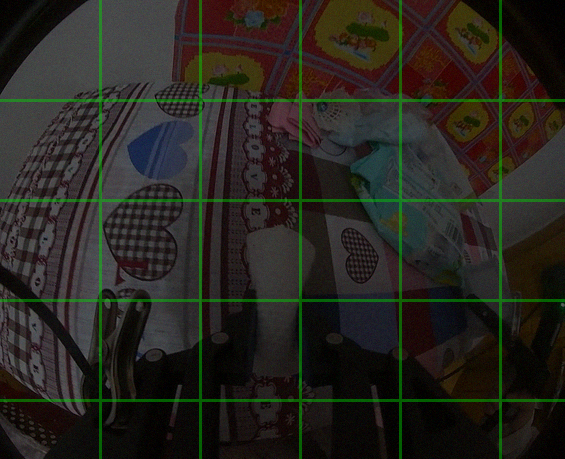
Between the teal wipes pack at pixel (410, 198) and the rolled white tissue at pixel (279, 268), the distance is 19.5 cm.
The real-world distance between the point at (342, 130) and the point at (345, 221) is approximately 12.9 cm.
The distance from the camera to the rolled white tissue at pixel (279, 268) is 11.9 cm.
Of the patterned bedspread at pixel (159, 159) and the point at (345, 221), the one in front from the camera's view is the patterned bedspread at pixel (159, 159).
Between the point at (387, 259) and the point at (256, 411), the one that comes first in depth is the point at (256, 411).
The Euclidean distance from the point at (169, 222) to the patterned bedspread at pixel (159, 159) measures 7.0 cm.
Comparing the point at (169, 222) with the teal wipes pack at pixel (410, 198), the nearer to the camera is the point at (169, 222).
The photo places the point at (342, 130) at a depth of 24.4 cm.
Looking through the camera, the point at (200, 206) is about 17.1 cm away.
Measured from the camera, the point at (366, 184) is 21.5 cm away.
